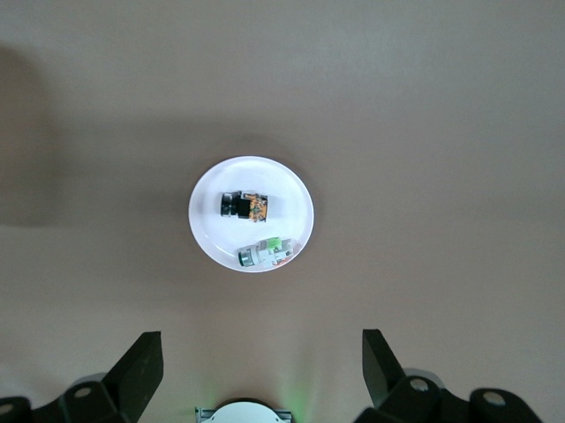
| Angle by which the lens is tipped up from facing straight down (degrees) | 20° |
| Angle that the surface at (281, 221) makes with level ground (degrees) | 3° |
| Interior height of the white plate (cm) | 1.3 centimeters |
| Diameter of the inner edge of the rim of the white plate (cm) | 17.5 centimeters |
